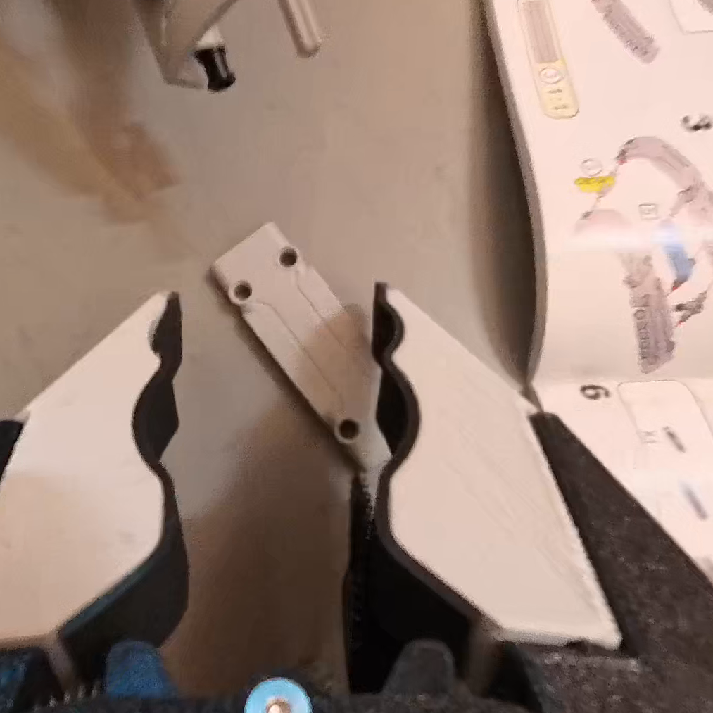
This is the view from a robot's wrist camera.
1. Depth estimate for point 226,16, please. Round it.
I'd say 7 in.
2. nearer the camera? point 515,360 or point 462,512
Closer: point 462,512
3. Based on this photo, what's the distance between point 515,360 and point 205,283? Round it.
That's roughly 4 in.
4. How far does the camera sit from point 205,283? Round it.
Roughly 6 in from the viewpoint.
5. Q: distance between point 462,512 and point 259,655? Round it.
4 in or so.
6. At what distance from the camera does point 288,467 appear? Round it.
It's roughly 6 in from the lens.
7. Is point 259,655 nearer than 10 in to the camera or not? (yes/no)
Yes.
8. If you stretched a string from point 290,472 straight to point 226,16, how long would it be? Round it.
My estimate is 6 in.
